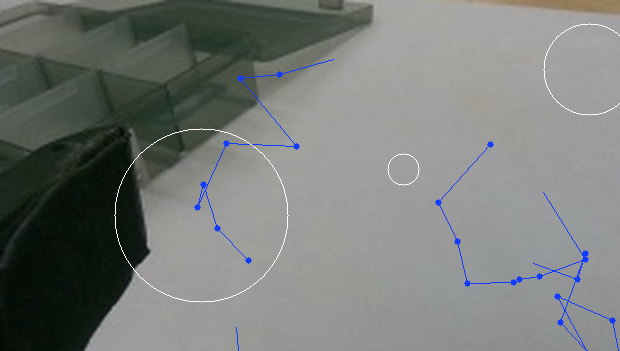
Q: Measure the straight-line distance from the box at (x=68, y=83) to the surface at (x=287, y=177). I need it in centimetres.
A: 11.4 cm
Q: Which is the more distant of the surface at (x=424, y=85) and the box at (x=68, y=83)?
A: The surface at (x=424, y=85)
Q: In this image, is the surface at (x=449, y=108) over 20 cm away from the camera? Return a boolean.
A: True
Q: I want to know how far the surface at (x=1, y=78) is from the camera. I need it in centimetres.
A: 29.1 cm
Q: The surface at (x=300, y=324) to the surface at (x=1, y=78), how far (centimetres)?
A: 21.1 cm
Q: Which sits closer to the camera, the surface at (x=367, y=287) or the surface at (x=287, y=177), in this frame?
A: The surface at (x=367, y=287)
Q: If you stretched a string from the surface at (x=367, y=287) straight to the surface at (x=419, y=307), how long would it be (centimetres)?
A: 2.1 cm
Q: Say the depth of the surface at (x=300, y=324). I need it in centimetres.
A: 18.6 cm
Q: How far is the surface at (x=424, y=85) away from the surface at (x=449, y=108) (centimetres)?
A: 3.1 cm
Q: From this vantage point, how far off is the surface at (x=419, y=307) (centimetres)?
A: 18.4 cm
